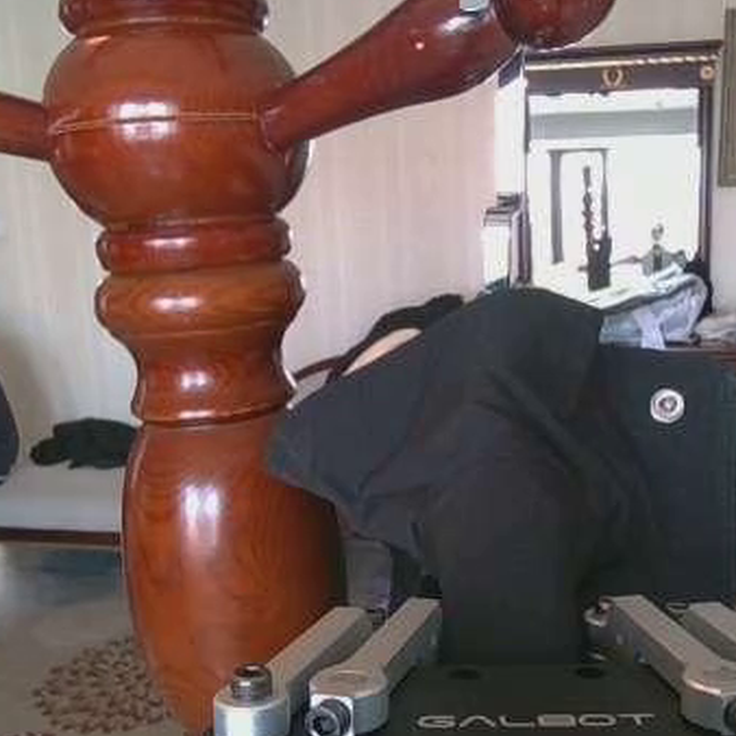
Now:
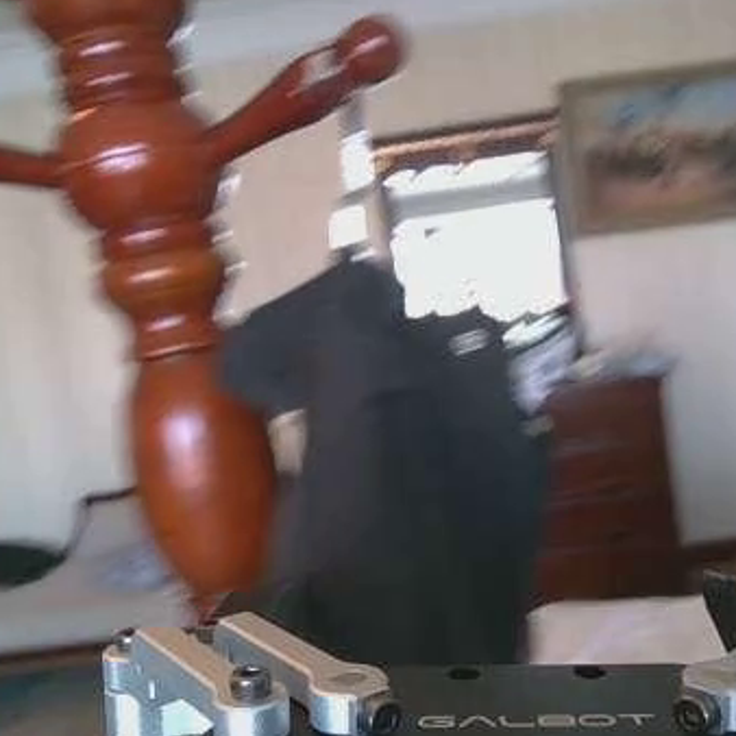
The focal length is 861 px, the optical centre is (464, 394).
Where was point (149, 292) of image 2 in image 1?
[168, 331]
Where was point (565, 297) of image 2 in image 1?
[699, 247]
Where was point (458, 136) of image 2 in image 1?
[607, 59]
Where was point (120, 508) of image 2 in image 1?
hidden
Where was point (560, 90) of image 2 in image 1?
[729, 18]
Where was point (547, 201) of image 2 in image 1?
[695, 137]
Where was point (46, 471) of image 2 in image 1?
hidden
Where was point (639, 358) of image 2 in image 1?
out of view
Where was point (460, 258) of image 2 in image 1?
[592, 193]
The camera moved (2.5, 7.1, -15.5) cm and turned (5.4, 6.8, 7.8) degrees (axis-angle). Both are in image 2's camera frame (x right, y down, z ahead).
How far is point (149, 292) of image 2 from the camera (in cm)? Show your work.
In image 1: (168, 331)
Lens distortion: small
Without the rotation = (168, 331) rotated by (-5.4, -6.8, -7.8) degrees = (48, 461)
Disparity in y = 461 - 292 = 169 px
Pixels from centre = 461 - 394 = 67 px
Depth = (focal length × move down - pixels from centre × move ahead) / disparity = (861 × 7.1 - 67 × (-15.5)) / 169 = (6113.1 - (-1038.5)) / 169 = 7151.6 / 169 = 42.3 cm
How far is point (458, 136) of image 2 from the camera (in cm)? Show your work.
In image 1: (607, 59)
Lens distortion: small
Without the rotation = (607, 59) rotated by (-5.4, -6.8, -7.8) degrees = (462, 143)
Disparity in y = 143 - 136 = 7 px, too small to triangulate
Estimated depth ≈ 337.1 cm
